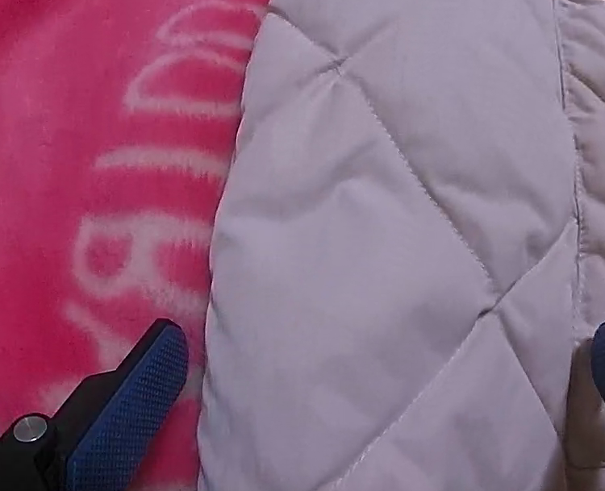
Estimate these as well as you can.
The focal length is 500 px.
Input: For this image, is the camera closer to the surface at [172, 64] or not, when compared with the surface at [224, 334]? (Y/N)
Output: N
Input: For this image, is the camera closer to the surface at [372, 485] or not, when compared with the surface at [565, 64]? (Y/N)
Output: Y
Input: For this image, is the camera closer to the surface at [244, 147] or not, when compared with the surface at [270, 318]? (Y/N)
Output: N
